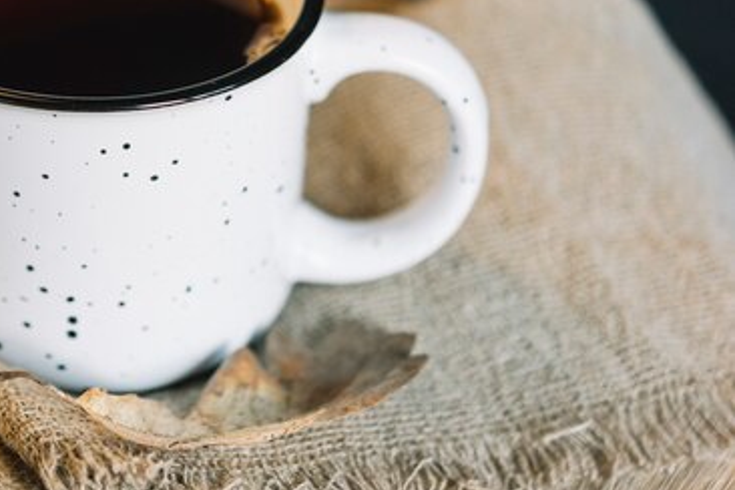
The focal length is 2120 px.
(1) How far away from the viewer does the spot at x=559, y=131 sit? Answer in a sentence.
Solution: I'd estimate 49.4 cm.
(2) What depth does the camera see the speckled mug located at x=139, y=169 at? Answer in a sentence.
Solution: Its depth is about 40.0 cm.
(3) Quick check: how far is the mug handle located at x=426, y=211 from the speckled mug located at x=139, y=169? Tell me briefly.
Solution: About 7.6 cm apart.
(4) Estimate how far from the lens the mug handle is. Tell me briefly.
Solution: Roughly 44.4 cm from the viewpoint.
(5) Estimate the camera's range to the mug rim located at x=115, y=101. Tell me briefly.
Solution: 39.0 cm.
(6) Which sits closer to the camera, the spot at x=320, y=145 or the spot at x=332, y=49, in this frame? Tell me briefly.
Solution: The spot at x=332, y=49, by the look of it.
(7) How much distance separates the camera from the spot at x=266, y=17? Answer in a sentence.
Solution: The camera is 44.0 cm from the spot at x=266, y=17.
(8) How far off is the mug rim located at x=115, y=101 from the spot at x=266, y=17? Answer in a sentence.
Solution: My estimate is 6.2 cm.
